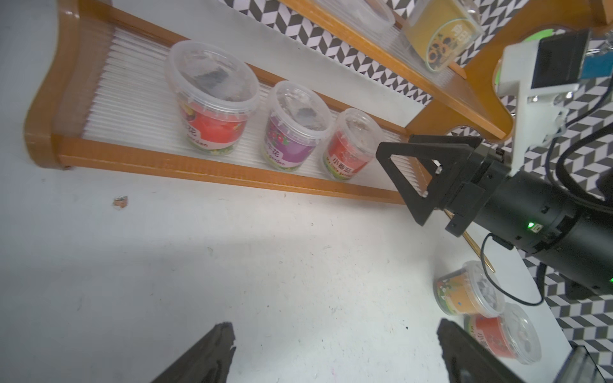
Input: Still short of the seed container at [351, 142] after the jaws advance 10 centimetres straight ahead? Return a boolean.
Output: true
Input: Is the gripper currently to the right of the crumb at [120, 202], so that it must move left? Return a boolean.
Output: true
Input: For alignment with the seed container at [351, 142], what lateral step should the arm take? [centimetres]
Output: right: 3.1 centimetres
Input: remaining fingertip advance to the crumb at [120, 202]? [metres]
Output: 0.097 metres
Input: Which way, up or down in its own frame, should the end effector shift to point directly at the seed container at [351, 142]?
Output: up
